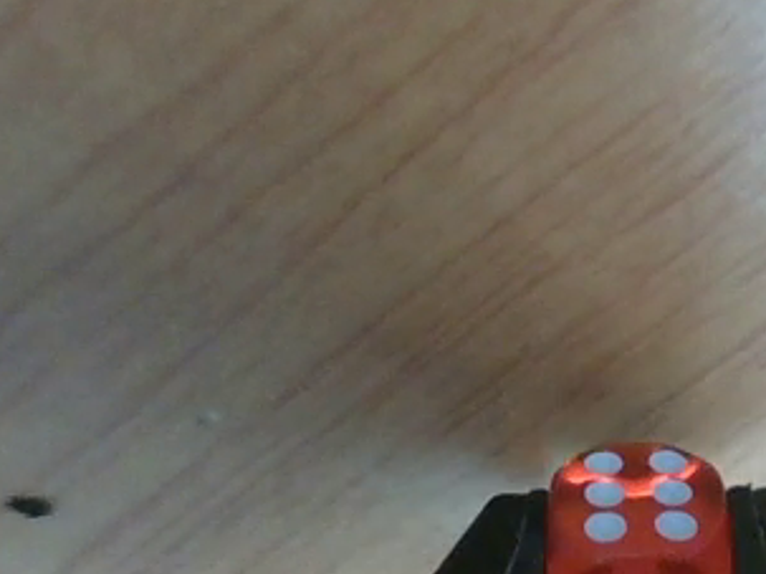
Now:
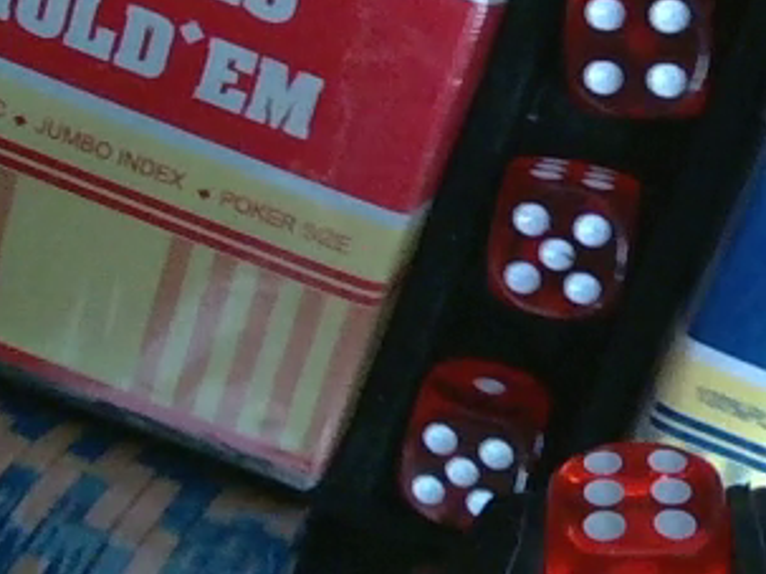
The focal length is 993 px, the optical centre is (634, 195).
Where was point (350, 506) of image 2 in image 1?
out of view
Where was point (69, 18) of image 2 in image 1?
out of view
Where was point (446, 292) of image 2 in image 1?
out of view
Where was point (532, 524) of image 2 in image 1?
on the gripper
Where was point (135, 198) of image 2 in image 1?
out of view
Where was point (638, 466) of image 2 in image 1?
on the gripper
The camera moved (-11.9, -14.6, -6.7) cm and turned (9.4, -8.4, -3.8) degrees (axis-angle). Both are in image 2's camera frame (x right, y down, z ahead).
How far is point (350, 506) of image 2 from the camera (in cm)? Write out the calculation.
Match in image 1: out of view, so can't triangulate
Depth by eye ≈ 12.0 cm
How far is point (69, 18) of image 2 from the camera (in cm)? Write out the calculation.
Match in image 1: out of view, so can't triangulate
Depth by eye ≈ 10.3 cm
